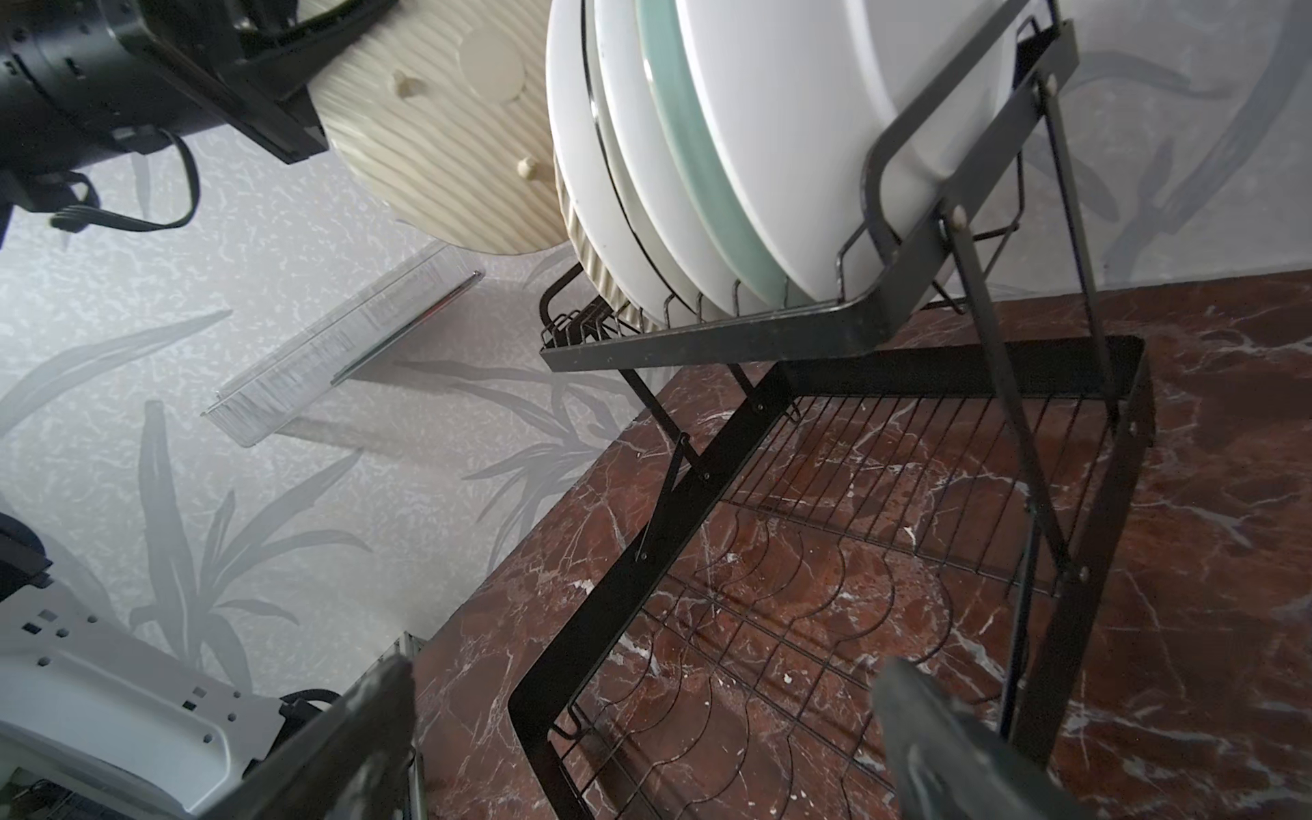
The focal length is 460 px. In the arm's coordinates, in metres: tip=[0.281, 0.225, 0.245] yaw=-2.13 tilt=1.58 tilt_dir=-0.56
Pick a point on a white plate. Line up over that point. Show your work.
White plate: pixel (803, 72)
Spot straight below the gripper: below the image
Offset right in the image ≈ 0.098 m
Offset up in the image ≈ 0.094 m
Image right, in the arm's axes = (cos(yaw), sin(yaw)) = (cos(-2.13), sin(-2.13)) = (-0.531, -0.848)
Image up, in the arm's axes = (-sin(yaw), cos(yaw)) = (0.848, -0.531)
Move = offset right × image right + offset up × image up = 0.098 × (-0.531, -0.848) + 0.094 × (0.848, -0.531) = (0.028, -0.133) m
Goal = tip + move = (0.281, 0.225) + (0.028, -0.133) = (0.309, 0.092) m
Length of the move = √(0.028² + (-0.133)²) = 0.136 m
Lined up before moving (within 0.02 m)? 0.136 ≥ 0.02, so no
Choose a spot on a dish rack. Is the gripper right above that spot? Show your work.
Dish rack: pixel (895, 514)
Spot straight below the gripper: below the image
Offset right in the image ≈ 0.088 m
Offset up in the image ≈ 0.236 m
Image right, in the arm's axes = (cos(yaw), sin(yaw)) = (cos(-2.13), sin(-2.13)) = (-0.531, -0.848)
Image up, in the arm's axes = (-sin(yaw), cos(yaw)) = (0.848, -0.531)
Move = offset right × image right + offset up × image up = 0.088 × (-0.531, -0.848) + 0.236 × (0.848, -0.531) = (0.153, -0.200) m
Goal = tip + move = (0.281, 0.225) + (0.153, -0.200) = (0.434, 0.025) m
Length of the move = √(0.153² + (-0.200)²) = 0.252 m
Lined up (within 0.02 m)? 0.252 ≥ 0.02, so no
